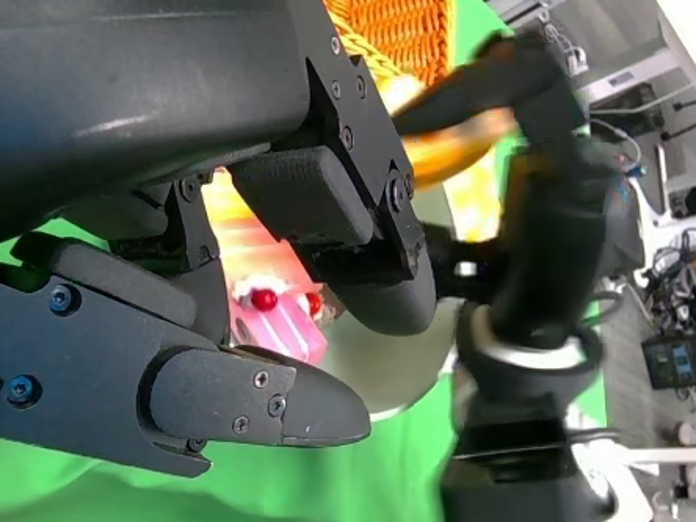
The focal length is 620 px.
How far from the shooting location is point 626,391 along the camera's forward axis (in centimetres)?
230.8

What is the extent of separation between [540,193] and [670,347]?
2548mm

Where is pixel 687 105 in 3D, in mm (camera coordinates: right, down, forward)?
(1839, -839, 3427)

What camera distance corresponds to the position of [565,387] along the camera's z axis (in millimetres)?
273

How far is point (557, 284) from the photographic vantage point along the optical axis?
0.263 m

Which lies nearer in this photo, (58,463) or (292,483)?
(58,463)

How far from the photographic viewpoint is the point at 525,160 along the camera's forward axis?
0.833 ft

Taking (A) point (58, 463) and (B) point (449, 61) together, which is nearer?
(A) point (58, 463)

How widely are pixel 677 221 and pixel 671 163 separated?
35.65 inches

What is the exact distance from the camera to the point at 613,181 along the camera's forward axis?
243 millimetres

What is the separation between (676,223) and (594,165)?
2.636 meters

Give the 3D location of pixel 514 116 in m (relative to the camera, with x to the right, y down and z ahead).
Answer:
(0.064, -0.056, 0.244)

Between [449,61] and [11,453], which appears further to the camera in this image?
[449,61]

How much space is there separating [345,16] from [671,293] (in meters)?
2.601

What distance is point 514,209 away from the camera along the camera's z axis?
10.27 inches

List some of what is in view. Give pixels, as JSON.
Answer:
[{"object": "cake", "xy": [273, 317]}]

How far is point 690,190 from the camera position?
3.056 m

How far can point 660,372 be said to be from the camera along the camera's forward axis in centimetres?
249.4
